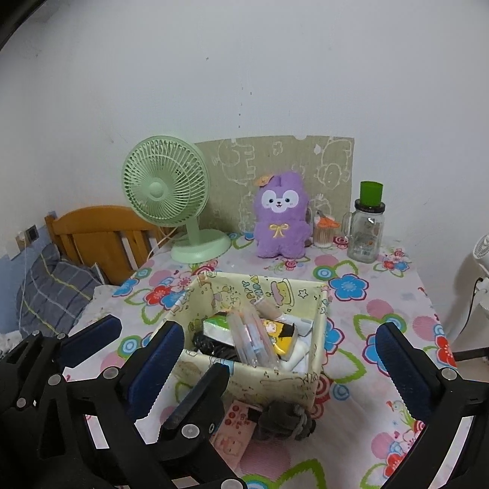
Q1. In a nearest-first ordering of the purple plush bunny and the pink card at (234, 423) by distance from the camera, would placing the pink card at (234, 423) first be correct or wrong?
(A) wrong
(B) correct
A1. B

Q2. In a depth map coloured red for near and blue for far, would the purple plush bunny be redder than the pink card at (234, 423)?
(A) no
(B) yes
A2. A

